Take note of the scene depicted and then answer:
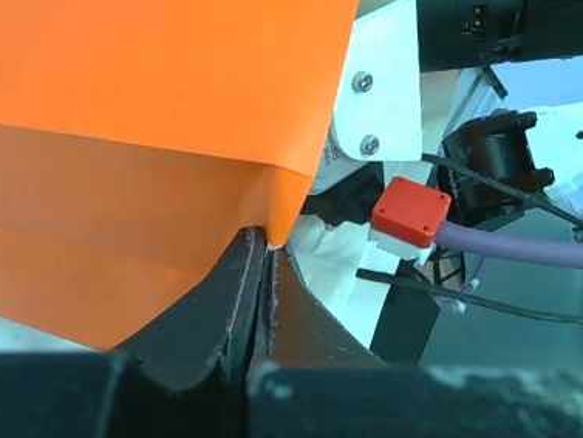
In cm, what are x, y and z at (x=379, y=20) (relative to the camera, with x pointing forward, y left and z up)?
(15.5, -2.3, 5.2)

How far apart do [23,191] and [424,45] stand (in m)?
0.144

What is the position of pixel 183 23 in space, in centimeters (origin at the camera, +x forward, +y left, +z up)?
(15.3, 2.8, 5.0)

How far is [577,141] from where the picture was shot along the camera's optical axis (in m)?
0.447

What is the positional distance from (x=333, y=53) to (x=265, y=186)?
0.036 m

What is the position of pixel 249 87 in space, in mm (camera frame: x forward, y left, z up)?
(140, 10, 31)

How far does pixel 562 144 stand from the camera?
1.480ft

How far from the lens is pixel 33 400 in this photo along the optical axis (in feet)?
0.106

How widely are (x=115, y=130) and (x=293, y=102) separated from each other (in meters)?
0.043

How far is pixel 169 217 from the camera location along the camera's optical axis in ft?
0.506

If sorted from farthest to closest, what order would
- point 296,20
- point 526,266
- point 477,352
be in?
point 526,266 > point 477,352 > point 296,20

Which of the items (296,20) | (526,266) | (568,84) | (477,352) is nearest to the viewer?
(296,20)

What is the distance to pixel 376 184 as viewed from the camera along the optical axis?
0.601 ft

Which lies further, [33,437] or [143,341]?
[143,341]

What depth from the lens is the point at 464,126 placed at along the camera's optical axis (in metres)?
0.496

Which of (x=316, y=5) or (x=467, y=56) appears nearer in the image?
(x=316, y=5)

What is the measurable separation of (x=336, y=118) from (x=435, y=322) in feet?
1.490

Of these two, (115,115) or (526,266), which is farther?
(526,266)

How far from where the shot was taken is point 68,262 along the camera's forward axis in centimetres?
19.0

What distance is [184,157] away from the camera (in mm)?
137

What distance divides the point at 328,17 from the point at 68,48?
0.231 ft

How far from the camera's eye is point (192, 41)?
150 millimetres

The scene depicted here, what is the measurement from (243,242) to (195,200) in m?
0.020
